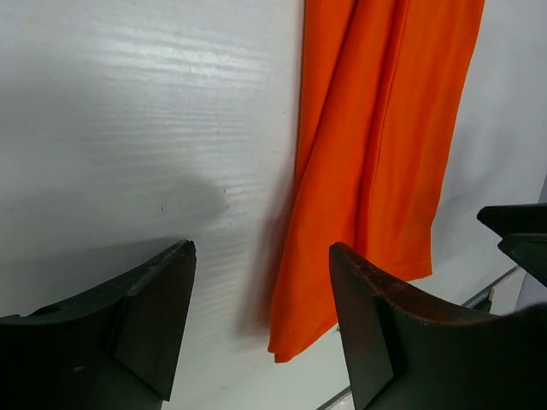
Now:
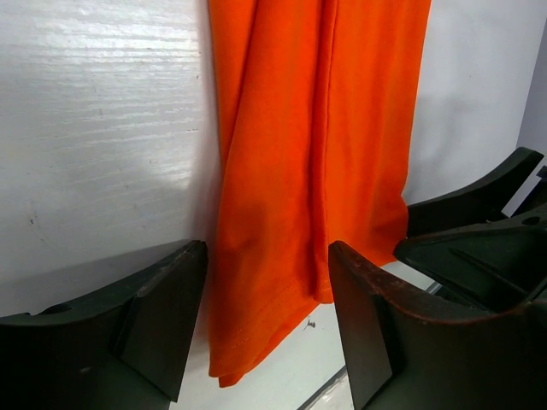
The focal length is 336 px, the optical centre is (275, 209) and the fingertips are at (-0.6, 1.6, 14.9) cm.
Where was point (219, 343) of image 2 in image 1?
[278, 325]
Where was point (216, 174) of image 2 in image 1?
[289, 194]
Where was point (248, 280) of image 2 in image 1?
[303, 278]
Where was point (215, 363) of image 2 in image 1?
[274, 341]
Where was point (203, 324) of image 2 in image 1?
[264, 310]
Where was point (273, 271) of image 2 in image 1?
[322, 273]
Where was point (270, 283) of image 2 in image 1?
[319, 282]
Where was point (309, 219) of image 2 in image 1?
[353, 235]
